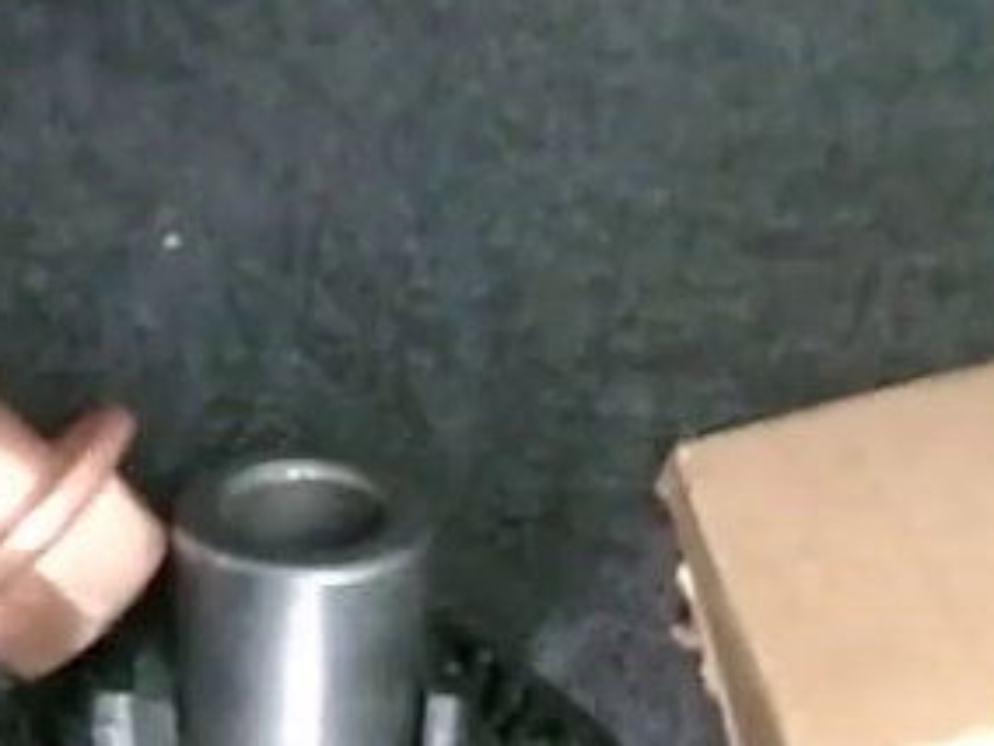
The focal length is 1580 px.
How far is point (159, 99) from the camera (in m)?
0.112
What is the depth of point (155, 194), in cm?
11.5
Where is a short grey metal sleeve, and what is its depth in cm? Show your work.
Pixel: (302, 562)
Endpoints: (180, 719), (418, 719)
Apparent size = 418 − 180 = 238 px
Real size ≈ 1.7 cm
Distance from the camera = focal length × real size ÷ apparent size = 1580 × 1.7 ÷ 238 = 11.3 cm
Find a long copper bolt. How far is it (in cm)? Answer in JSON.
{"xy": [47, 544], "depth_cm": 11.3}
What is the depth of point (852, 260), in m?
0.118
